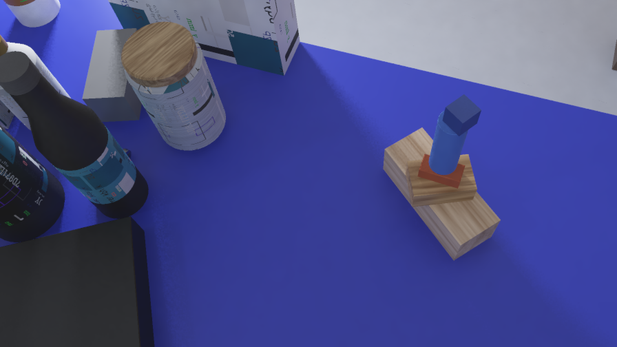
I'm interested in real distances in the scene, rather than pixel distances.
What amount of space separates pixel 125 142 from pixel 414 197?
0.351 meters

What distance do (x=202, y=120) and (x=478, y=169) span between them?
306mm

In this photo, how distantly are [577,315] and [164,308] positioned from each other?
404 mm

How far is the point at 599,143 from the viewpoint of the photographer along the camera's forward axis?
61.8 centimetres

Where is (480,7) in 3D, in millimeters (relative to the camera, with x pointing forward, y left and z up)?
(1847, -564, 545)

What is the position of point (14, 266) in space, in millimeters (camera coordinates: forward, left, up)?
(561, 293, -93)

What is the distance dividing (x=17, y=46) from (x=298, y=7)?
4.575 feet

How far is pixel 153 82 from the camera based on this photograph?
54.0 cm

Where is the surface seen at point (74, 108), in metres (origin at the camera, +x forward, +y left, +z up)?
(0.492, 0.205, 0.057)

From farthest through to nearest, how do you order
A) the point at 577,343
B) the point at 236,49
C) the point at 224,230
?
1. the point at 236,49
2. the point at 224,230
3. the point at 577,343

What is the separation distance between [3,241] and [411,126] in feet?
1.558

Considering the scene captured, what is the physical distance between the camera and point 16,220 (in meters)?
0.582

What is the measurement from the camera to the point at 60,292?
0.544 m

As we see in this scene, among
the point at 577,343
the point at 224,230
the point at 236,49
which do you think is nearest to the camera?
the point at 577,343

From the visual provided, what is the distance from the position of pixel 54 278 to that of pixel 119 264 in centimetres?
6.5

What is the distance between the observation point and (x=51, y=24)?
769 millimetres

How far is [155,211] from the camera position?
0.624m

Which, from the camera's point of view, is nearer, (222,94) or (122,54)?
(122,54)

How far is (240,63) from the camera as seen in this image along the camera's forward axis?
705 mm

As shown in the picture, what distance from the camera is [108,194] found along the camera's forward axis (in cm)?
57.4

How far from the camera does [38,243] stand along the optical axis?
571 mm

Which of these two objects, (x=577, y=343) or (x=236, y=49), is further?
(x=236, y=49)
